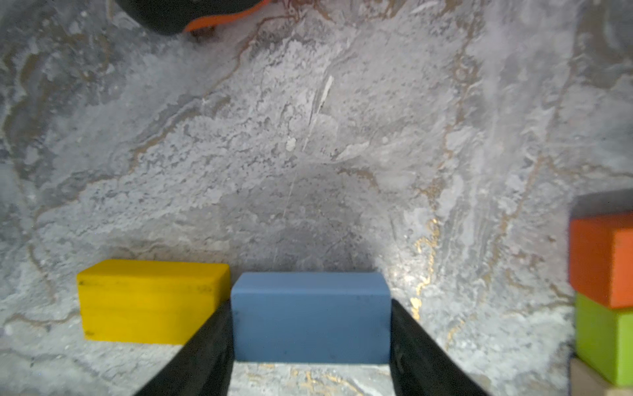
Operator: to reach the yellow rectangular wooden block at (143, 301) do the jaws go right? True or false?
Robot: False
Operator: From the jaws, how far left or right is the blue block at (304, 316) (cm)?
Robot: Left by 0.3 cm
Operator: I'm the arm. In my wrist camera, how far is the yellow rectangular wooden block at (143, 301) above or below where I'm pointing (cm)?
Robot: Up by 0.7 cm
